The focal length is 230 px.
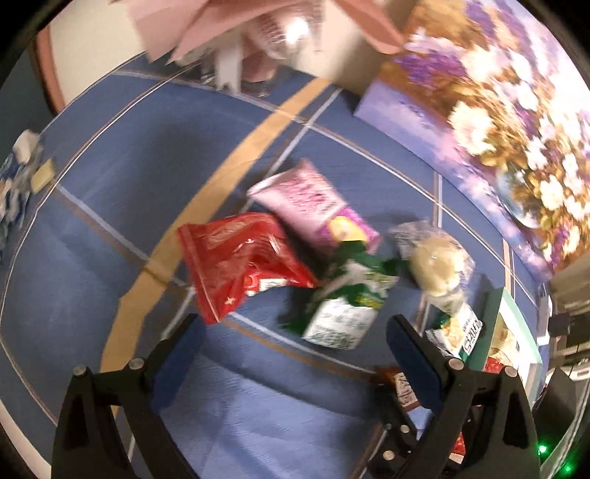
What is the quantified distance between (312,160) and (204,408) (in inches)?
9.61

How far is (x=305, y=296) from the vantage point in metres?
0.172

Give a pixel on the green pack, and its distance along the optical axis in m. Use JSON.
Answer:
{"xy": [343, 302], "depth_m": 0.135}

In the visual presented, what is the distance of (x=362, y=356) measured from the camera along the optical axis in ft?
0.542

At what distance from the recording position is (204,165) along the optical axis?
19.1 cm

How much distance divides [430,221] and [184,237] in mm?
258

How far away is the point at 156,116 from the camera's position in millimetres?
201

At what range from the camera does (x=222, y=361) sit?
14.1 centimetres

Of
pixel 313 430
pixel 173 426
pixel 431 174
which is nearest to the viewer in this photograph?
pixel 173 426

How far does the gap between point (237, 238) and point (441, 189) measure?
0.974 feet

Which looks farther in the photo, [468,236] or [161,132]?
[468,236]

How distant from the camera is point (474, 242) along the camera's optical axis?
0.828 ft

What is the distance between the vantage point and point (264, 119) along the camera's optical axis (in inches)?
9.09

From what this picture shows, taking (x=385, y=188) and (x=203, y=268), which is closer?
(x=203, y=268)

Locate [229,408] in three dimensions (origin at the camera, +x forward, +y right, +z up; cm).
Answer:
(12.9, -4.6, -11.1)

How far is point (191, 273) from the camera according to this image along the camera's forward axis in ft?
0.408

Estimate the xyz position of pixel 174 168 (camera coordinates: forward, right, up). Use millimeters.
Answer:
(183, -114, 80)

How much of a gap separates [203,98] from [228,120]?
0.066 metres
